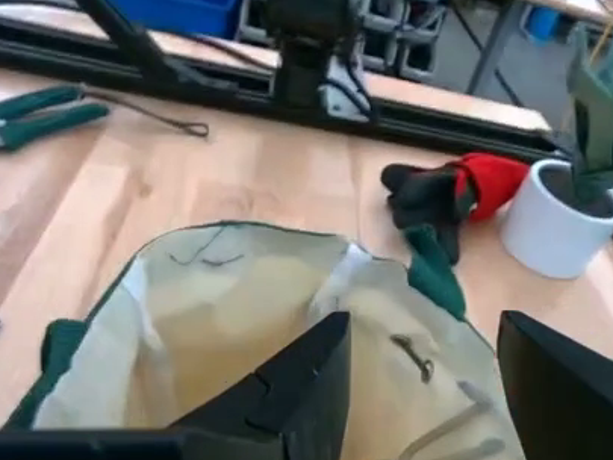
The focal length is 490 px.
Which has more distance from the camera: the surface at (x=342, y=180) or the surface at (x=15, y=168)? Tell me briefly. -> Farther: the surface at (x=342, y=180)
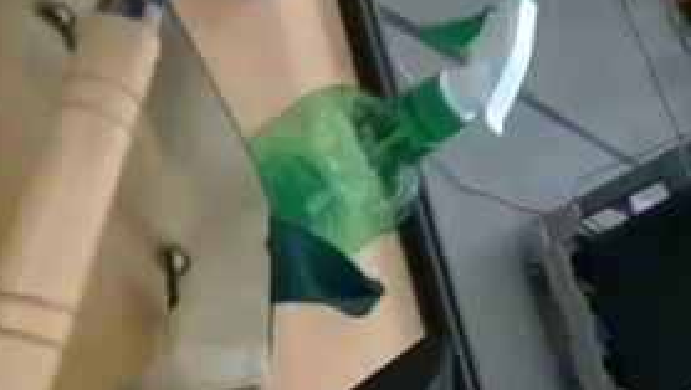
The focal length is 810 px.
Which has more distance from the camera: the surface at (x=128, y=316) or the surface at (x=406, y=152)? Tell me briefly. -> Farther: the surface at (x=406, y=152)
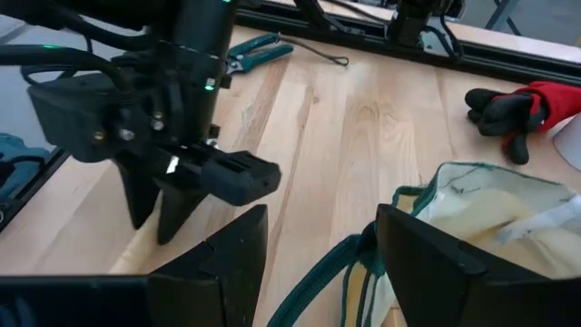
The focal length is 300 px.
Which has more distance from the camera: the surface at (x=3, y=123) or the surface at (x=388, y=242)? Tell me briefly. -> Farther: the surface at (x=3, y=123)
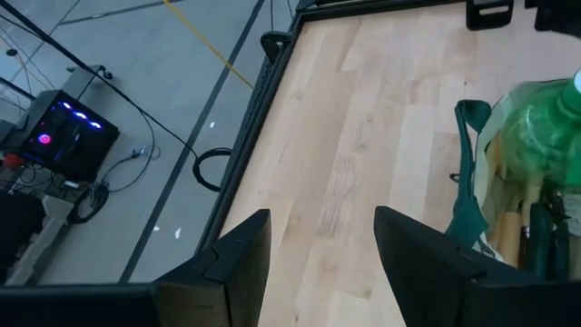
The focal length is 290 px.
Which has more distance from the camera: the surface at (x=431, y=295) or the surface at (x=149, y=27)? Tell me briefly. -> Farther: the surface at (x=149, y=27)
